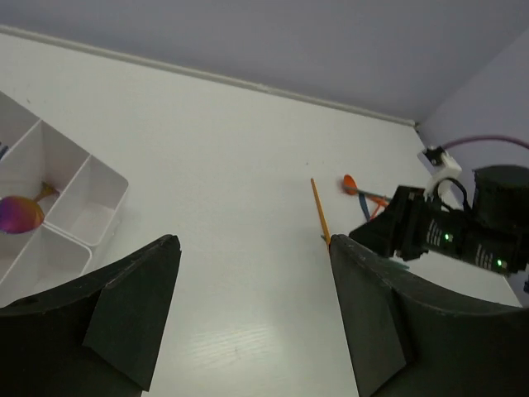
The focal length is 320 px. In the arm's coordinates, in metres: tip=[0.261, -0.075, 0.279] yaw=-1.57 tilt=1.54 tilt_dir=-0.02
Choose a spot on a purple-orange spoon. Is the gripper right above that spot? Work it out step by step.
Purple-orange spoon: pixel (18, 213)
Going straight down, the gripper lands at: (157, 357)
Offset right in the picture: about -0.144 m
Offset up in the picture: about 0.074 m
Picture right, in the arm's axes = (cos(yaw), sin(yaw)) = (cos(-1.57), sin(-1.57)) = (0.001, -1.000)
Picture up, in the arm's axes = (-sin(yaw), cos(yaw)) = (1.000, 0.001)
Move = offset right * picture right + offset up * picture up = -0.144 * (0.001, -1.000) + 0.074 * (1.000, 0.001) = (0.074, 0.144) m
New position = tip + move = (0.261, -0.075) + (0.074, 0.144) = (0.335, 0.069) m
Length of the move = sqrt(0.074^2 + 0.144^2) = 0.162 m
Lined up (within 0.02 m)? 0.162 >= 0.02, so no
